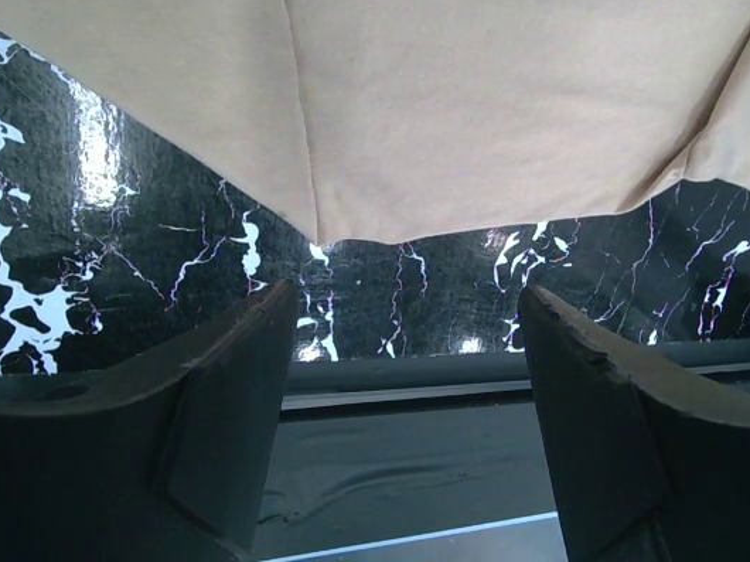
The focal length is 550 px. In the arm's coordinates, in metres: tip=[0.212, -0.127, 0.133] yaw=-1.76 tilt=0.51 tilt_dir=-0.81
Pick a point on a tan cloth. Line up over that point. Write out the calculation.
Tan cloth: at (405, 60)
Going straight down, the gripper lands at: (328, 154)
Offset right in the picture ≈ 0.036 m
Offset up in the picture ≈ 0.040 m
Picture right, in the arm's axes = (cos(yaw), sin(yaw)) = (cos(-1.76), sin(-1.76)) = (-0.188, -0.982)
Picture up, in the arm's axes = (-sin(yaw), cos(yaw)) = (0.982, -0.188)
Move = offset right × picture right + offset up × picture up = 0.036 × (-0.188, -0.982) + 0.040 × (0.982, -0.188) = (0.033, -0.043) m
Target = tip + move = (0.212, -0.127) + (0.033, -0.043) = (0.245, -0.170) m
Distance to move = √(0.033² + (-0.043)²) = 0.054 m
Lined up before the move (within 0.02 m)? 0.054 ≥ 0.02, so no
